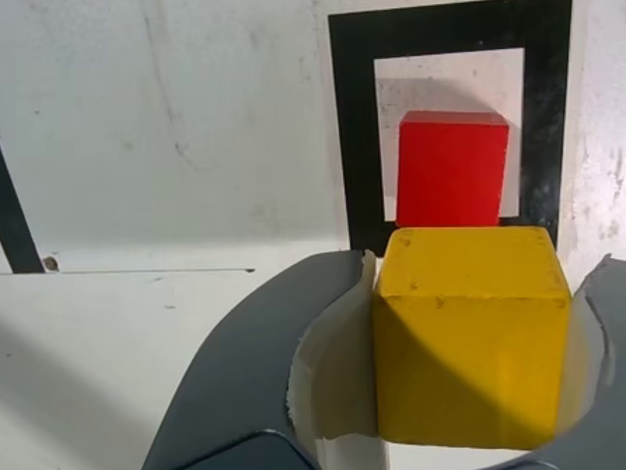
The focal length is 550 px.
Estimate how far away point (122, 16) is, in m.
0.235
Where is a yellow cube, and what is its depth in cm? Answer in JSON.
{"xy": [472, 302], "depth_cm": 10.5}
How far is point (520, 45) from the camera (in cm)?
22.1
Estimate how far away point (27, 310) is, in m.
0.308
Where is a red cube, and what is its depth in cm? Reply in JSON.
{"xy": [451, 150], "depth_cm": 20.4}
